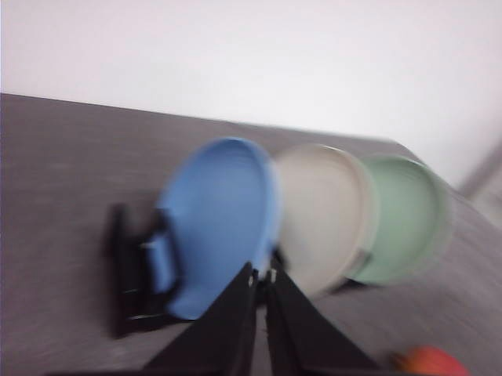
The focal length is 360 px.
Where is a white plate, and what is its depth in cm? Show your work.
Location: (328, 215)
Endpoints: (323, 146), (330, 287)
Apparent size = √((330 - 323)² + (287 - 146)²) = 141 px
Real size ≈ 17.9 cm
Depth = focal length · real size / apparent size = 360 · 17.9 / 141 = 45.7 cm
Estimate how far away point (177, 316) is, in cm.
38.5
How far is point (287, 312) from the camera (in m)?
0.089
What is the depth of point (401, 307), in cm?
56.2
